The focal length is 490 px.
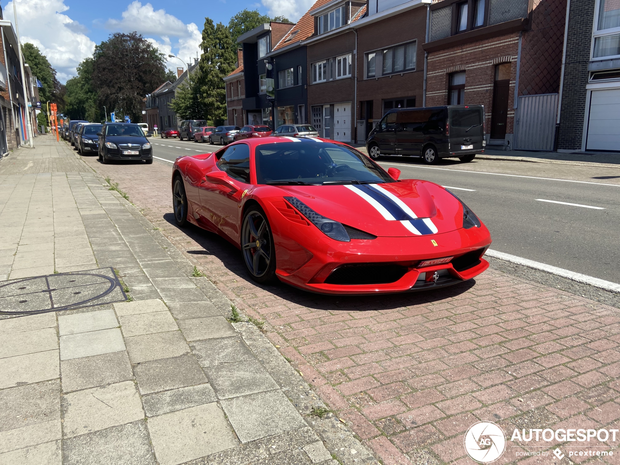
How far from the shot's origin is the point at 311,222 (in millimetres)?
3928

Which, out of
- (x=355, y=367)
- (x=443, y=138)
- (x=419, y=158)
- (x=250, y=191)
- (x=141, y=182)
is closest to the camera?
(x=355, y=367)

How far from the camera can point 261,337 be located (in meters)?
3.27

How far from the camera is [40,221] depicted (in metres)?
7.02

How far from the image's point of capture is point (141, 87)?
73500 millimetres

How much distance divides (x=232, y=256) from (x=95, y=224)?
240cm

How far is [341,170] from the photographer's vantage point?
16.8 ft

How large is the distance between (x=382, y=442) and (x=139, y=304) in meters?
2.27

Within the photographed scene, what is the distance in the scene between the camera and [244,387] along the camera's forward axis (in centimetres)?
262

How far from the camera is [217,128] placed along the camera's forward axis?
131 ft

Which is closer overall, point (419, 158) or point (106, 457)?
point (106, 457)

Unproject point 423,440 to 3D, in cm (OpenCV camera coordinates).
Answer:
(53, 97, 229)

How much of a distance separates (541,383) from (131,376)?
7.53ft

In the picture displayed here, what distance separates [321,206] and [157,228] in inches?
145

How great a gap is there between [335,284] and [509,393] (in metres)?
1.56

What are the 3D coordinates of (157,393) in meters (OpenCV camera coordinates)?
(-0.79, 0.83, 2.54)

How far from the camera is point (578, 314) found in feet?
12.4

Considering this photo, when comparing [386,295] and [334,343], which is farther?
[386,295]

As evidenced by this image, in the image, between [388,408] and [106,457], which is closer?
[106,457]

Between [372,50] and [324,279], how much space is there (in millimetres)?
28687

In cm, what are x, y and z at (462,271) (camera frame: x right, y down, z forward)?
(129, 33, 416)

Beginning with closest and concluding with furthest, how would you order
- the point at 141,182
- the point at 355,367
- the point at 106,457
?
the point at 106,457 → the point at 355,367 → the point at 141,182

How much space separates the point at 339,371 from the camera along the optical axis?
9.59 ft
